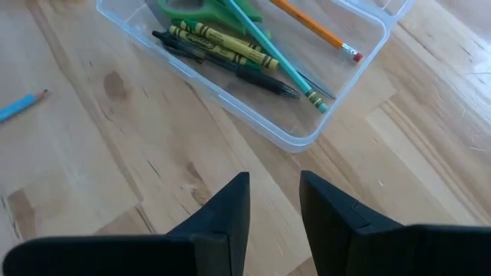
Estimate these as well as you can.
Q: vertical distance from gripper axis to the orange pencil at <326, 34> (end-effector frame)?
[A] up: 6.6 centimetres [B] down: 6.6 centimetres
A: A
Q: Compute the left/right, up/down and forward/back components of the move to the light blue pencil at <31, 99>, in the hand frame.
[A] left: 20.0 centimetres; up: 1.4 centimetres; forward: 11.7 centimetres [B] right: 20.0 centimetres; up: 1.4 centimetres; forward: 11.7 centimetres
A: A
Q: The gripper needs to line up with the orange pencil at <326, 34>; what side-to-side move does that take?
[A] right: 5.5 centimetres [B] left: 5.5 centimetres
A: A
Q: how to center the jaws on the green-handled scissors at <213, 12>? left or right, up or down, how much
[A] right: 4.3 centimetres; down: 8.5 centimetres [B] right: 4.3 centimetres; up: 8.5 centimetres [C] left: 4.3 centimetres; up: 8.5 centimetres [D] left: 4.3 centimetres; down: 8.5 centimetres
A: C
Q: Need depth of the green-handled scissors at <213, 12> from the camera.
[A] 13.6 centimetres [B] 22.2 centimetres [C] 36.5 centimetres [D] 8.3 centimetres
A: B
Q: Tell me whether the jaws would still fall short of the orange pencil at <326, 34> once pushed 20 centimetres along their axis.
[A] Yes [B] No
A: B
